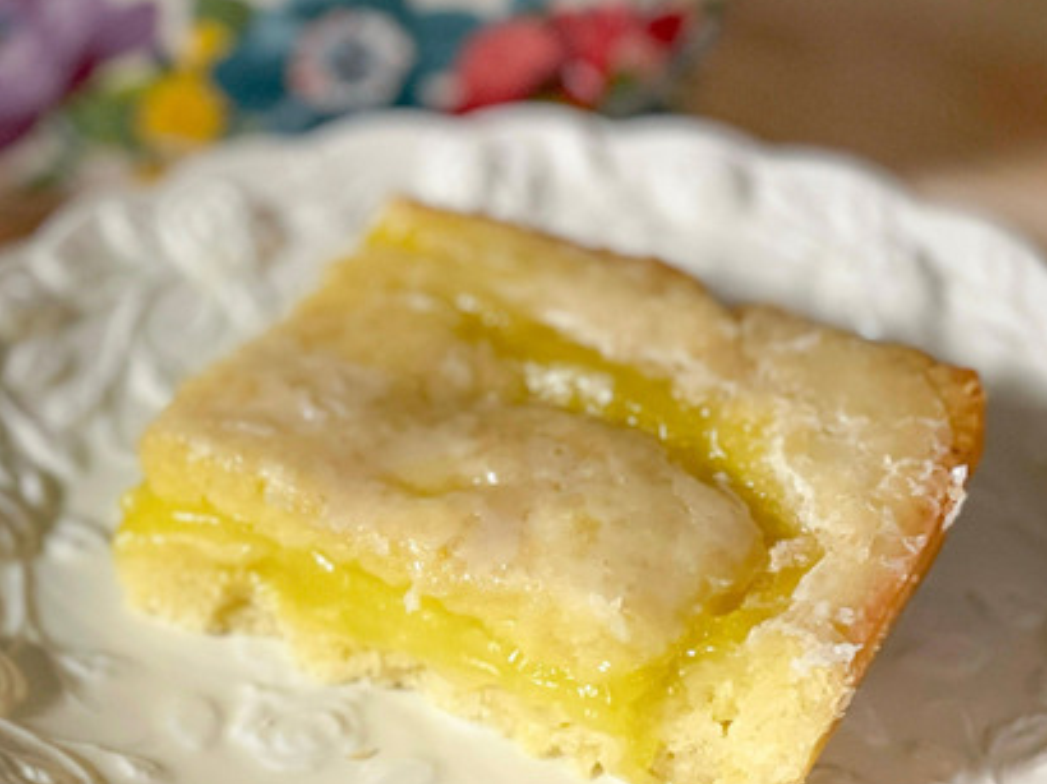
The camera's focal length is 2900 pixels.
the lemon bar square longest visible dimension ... 78 millimetres.
